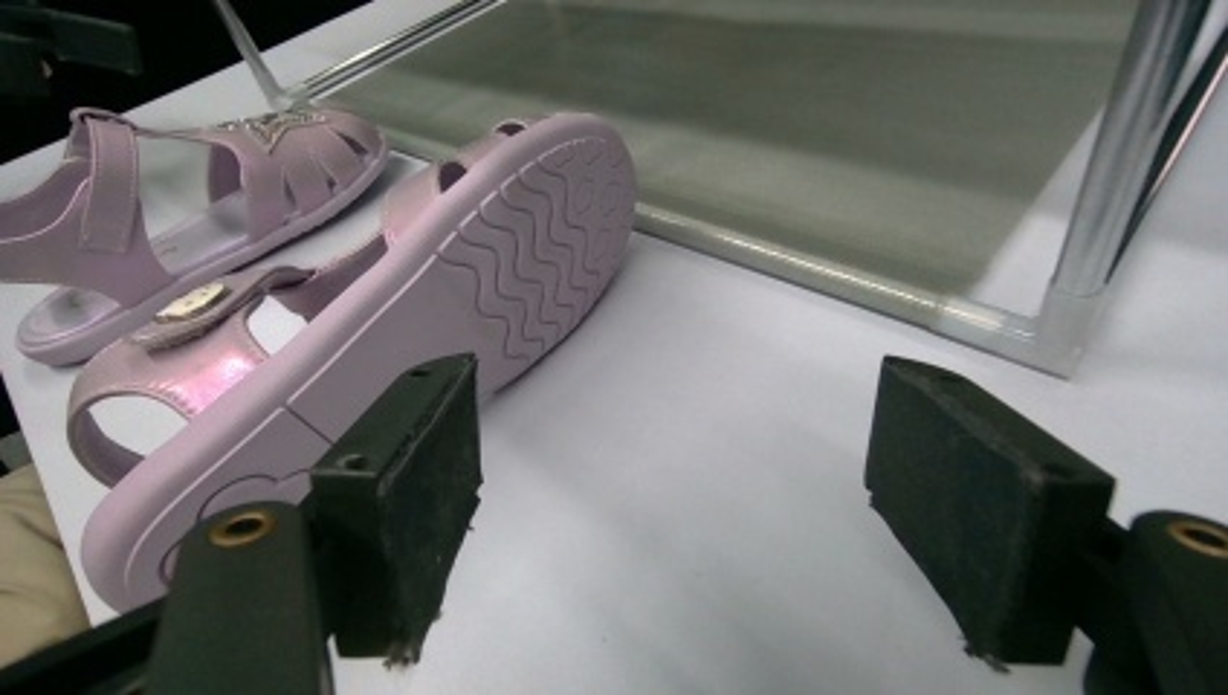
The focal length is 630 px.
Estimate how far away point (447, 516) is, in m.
0.084
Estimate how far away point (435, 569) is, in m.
0.080
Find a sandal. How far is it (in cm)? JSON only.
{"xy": [485, 267], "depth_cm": 16.3}
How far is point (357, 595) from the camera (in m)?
0.068
